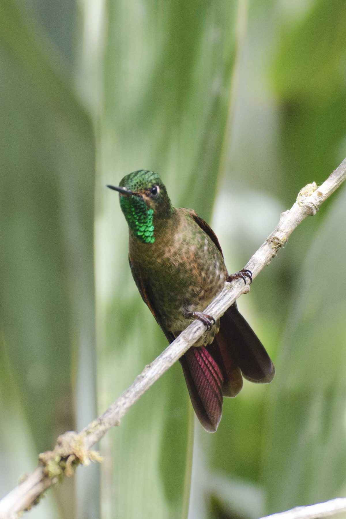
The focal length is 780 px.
> Work out how far the surface at [234, 8] is from the camera's viewpoint.
a: 12.6 cm
b: 6.1 cm
c: 8.7 cm
d: 18.2 cm
d: 18.2 cm
> Give the depth of the perched hummingbird @ [186, 292] relative to the camera.
a: 11.2 cm
b: 23.6 cm
c: 5.3 cm
d: 49.6 cm
b: 23.6 cm
> Give me the range from the camera to the surface at [259, 50].
a: 15.5 cm
b: 28.1 cm
b: 28.1 cm
> Length of the straight line joining the perched hummingbird @ [186, 292] and the surface at [259, 50]?
a: 10.1 cm
b: 6.8 cm
a: 10.1 cm
> Pick the nearer of the surface at [195, 84] and the surface at [333, 70].
a: the surface at [195, 84]
b: the surface at [333, 70]
a: the surface at [195, 84]
> Distance from the surface at [195, 84] to the surface at [234, 8], in centimeters?
2.0 cm.
